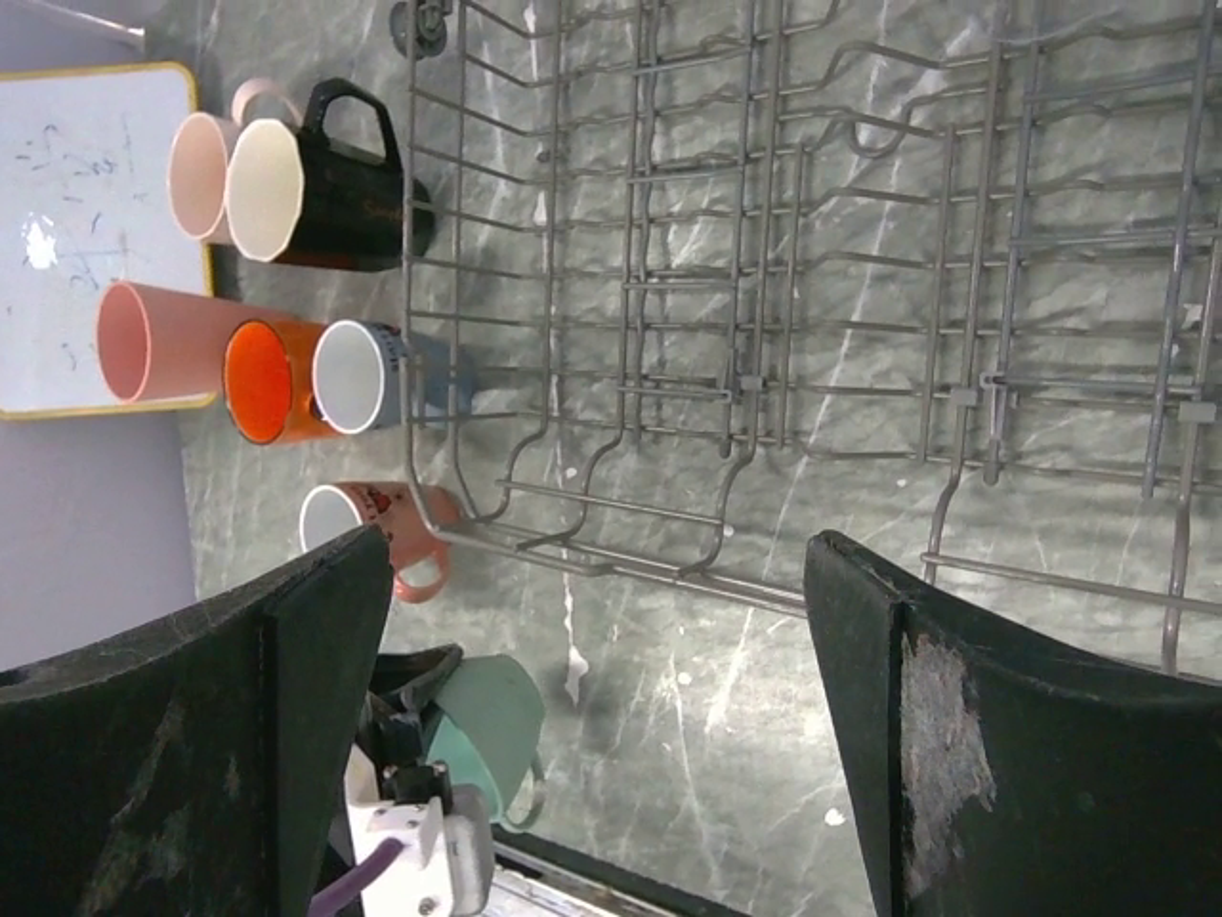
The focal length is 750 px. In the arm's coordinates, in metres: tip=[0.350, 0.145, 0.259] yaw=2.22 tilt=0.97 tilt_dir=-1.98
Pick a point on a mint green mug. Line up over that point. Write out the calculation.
Mint green mug: pixel (489, 705)
Where the gripper would land: (929, 455)
Error right in the picture: about -0.205 m
Error up in the picture: about -0.142 m
Picture right, in the arm's axes = (cos(yaw), sin(yaw)) = (cos(2.22), sin(2.22)) = (-0.605, 0.797)
Picture up, in the arm's axes = (-sin(yaw), cos(yaw)) = (-0.797, -0.605)
Move = error right * picture right + error up * picture up = -0.205 * (-0.605, 0.797) + (-0.142) * (-0.797, -0.605) = (0.237, -0.077) m
New position = tip + move = (0.350, 0.145) + (0.237, -0.077) = (0.587, 0.068) m
Distance to move = sqrt(0.237^2 + (-0.077)^2) = 0.249 m
Lined up before the move (within 0.02 m)? 0.249 >= 0.02, so no
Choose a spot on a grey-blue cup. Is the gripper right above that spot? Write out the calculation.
Grey-blue cup: pixel (363, 358)
Where the gripper would land: (929, 455)
Error right in the picture: about -0.332 m
Error up in the picture: about 0.051 m
Picture right, in the arm's axes = (cos(yaw), sin(yaw)) = (cos(2.22), sin(2.22)) = (-0.605, 0.797)
Picture up, in the arm's axes = (-sin(yaw), cos(yaw)) = (-0.797, -0.605)
Move = error right * picture right + error up * picture up = -0.332 * (-0.605, 0.797) + 0.051 * (-0.797, -0.605) = (0.160, -0.295) m
New position = tip + move = (0.350, 0.145) + (0.160, -0.295) = (0.510, -0.150) m
Distance to move = sqrt(0.160^2 + (-0.295)^2) = 0.336 m
Lined up (within 0.02 m)? 0.336 >= 0.02, so no
